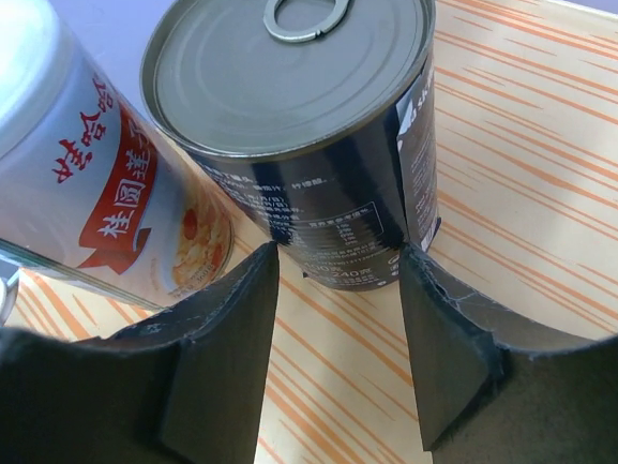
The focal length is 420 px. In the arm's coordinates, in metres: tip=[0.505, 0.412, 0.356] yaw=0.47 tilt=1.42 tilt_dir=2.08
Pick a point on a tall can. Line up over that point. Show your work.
Tall can: at (286, 72)
Spot straight below the gripper: (337, 255)
Offset right in the image ≈ 0.009 m, after correcting for the viewing angle (in raw pixels, the point is left of the landing spot)
Offset up in the image ≈ 0.010 m
Image right, in the arm's axes = (cos(yaw), sin(yaw)) = (cos(0.47), sin(0.47)) = (0.892, 0.453)
Image up, in the arm's axes = (-sin(yaw), cos(yaw)) = (-0.453, 0.892)
Move = offset right * image right + offset up * image up = 0.009 * (0.892, 0.453) + 0.010 * (-0.453, 0.892) = (0.003, 0.013) m
New position = tip + move = (0.505, 0.412) + (0.003, 0.013) = (0.508, 0.425) m
Length of the move = sqrt(0.003^2 + 0.013^2) = 0.013 m
Lined up before the move (within 0.02 m)? 0.013 < 0.02, so yes
